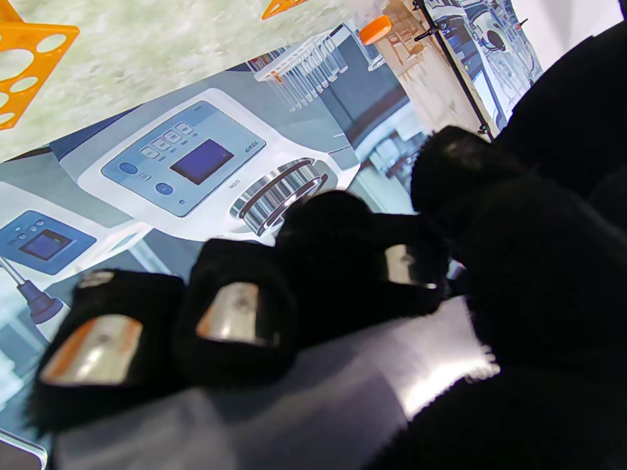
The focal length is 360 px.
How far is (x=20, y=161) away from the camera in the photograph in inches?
20.52

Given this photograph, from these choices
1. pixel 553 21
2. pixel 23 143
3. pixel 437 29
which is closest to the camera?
pixel 23 143

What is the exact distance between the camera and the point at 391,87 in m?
1.210

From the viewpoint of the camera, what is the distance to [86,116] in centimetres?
42.3

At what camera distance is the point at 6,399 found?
0.438 metres

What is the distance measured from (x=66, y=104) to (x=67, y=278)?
0.900ft

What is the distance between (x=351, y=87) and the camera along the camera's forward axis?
1.189 meters

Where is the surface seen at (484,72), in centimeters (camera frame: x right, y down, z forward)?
(77.0, -73.4, 166.7)

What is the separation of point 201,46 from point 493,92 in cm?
162.6

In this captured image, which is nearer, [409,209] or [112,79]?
[112,79]

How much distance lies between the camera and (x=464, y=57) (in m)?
1.510

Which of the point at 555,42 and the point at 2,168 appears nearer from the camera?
the point at 2,168

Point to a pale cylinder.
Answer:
(330,385)

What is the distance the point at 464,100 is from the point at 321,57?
2041 mm

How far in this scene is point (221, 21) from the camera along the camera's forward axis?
435mm

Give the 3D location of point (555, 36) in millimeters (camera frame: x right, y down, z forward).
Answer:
(2097, -1733, 3237)

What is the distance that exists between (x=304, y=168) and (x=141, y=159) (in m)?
0.420

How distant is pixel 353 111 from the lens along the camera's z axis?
1.197 metres
